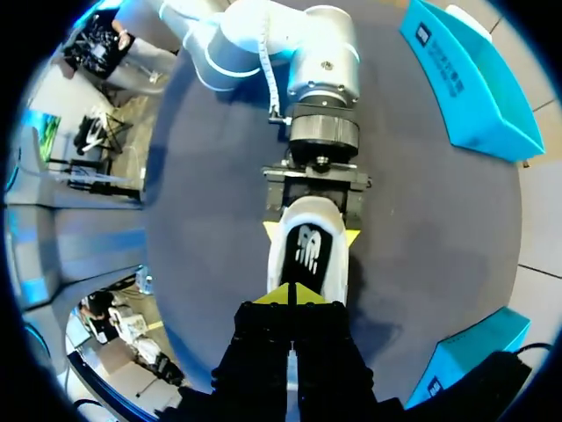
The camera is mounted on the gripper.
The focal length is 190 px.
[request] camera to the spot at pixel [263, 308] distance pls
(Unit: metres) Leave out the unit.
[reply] 0.085
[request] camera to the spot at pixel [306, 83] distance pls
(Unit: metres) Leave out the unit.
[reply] 0.171
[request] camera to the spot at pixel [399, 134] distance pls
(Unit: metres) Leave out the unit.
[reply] 0.251
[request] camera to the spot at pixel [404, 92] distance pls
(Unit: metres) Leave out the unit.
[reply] 0.245
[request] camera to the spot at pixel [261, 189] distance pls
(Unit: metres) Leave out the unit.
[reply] 0.280
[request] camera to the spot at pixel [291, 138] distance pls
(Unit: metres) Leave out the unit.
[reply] 0.170
